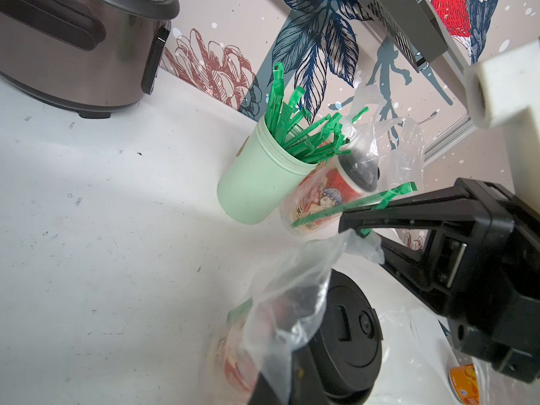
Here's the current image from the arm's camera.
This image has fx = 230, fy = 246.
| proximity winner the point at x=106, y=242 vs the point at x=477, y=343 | the point at x=477, y=343 |
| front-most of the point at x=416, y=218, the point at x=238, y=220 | the point at x=416, y=218 |
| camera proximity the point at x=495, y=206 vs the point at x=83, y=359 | the point at x=495, y=206 |
